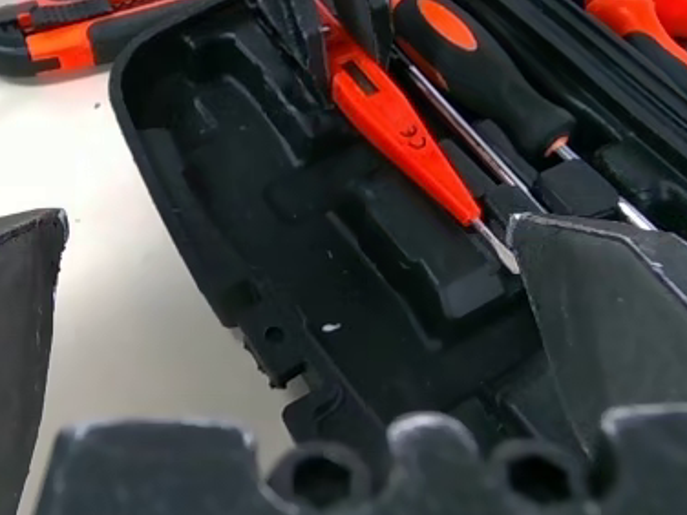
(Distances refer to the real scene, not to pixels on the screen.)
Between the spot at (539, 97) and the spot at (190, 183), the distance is 11 cm.
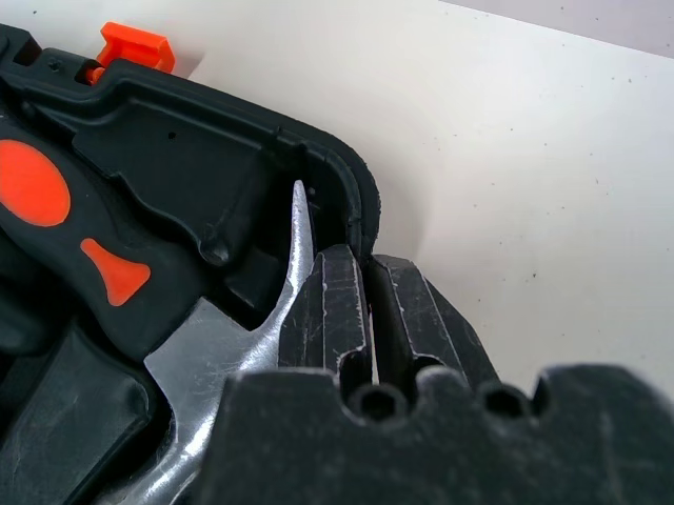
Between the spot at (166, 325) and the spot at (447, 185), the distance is 9 cm.
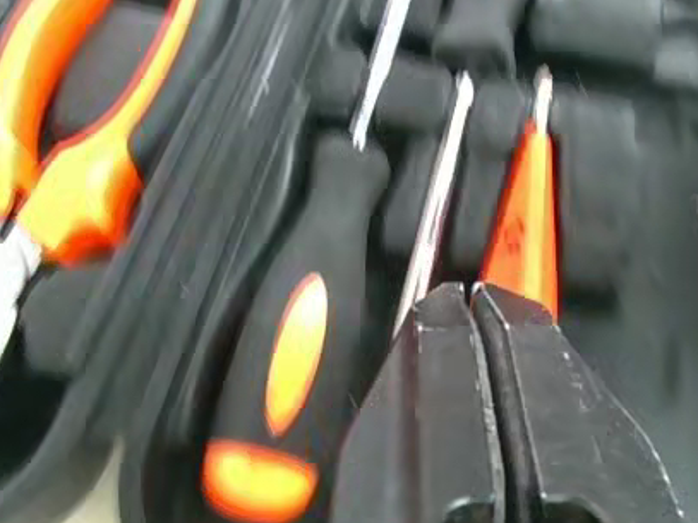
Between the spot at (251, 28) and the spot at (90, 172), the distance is 5 cm.
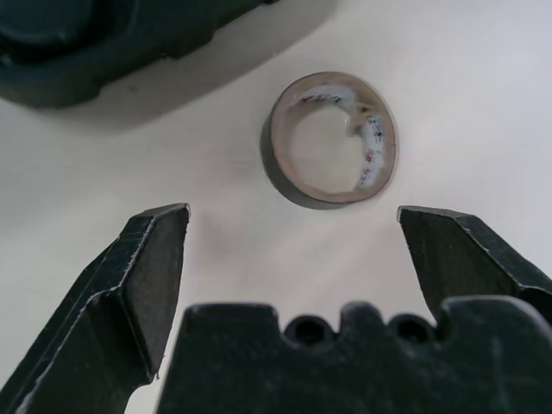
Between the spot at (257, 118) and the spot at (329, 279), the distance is 7 cm.
